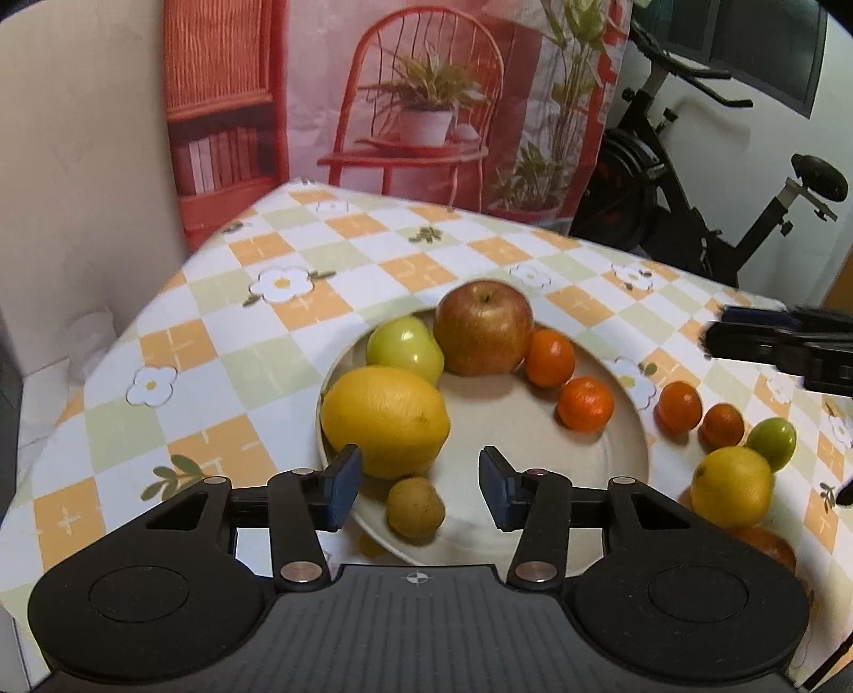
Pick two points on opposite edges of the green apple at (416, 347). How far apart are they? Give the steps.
Physical span ≈ 4.4 cm
Edges: (371, 334), (443, 356)
Span in the image = √((443 - 371)² + (356 - 334)²) = 75 px
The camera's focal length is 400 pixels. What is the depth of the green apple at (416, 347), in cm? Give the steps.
Distance = focal length · physical span / span in the image = 400 · 4.4 / 75 = 23.5 cm
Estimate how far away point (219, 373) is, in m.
0.244
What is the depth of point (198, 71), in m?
0.439
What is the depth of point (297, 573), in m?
0.058
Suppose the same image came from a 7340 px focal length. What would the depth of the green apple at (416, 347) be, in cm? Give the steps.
Distance = focal length · physical span / span in the image = 7340 · 4.4 / 75 = 430.6 cm
